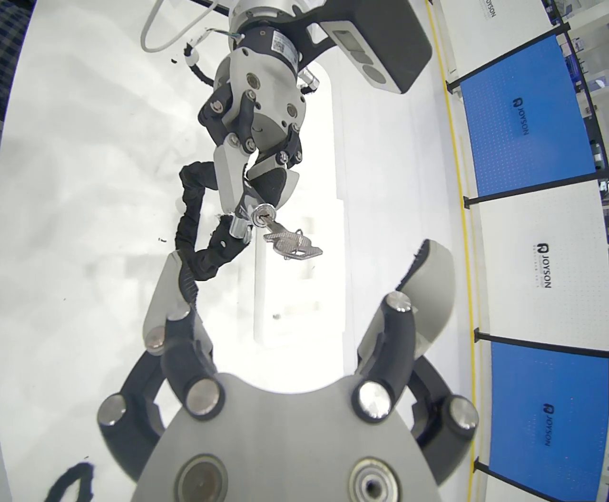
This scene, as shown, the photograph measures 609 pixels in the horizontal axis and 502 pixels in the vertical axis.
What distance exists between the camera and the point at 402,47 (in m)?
0.123

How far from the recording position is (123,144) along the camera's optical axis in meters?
0.345

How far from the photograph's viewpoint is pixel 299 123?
20.5 centimetres

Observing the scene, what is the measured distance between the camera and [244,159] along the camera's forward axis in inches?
6.74

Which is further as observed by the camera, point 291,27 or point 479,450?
point 479,450

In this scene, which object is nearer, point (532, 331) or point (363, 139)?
point (363, 139)

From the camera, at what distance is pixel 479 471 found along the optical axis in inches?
86.96

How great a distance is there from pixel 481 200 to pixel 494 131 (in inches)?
28.65

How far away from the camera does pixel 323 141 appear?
564 millimetres

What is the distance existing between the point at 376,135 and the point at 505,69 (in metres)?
1.894

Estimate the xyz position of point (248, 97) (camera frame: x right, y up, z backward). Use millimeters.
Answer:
(-36, 104, -162)

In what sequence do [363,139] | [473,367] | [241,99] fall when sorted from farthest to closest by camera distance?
[473,367] > [363,139] > [241,99]

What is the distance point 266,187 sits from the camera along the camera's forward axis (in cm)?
18.4

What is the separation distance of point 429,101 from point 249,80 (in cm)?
285.3

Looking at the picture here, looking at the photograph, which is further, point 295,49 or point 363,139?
point 363,139

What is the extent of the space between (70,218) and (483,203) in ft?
10.457

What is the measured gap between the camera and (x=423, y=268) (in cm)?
8.5

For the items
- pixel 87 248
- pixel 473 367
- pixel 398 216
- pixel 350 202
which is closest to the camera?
pixel 87 248

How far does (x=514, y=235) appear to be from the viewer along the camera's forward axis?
7.135 feet

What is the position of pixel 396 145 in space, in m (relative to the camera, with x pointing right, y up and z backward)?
(0.807, 0.784, -1.821)

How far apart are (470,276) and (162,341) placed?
3.064 m

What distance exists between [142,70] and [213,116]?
0.350 metres

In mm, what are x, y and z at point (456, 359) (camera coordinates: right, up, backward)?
(1519, -1120, -2052)
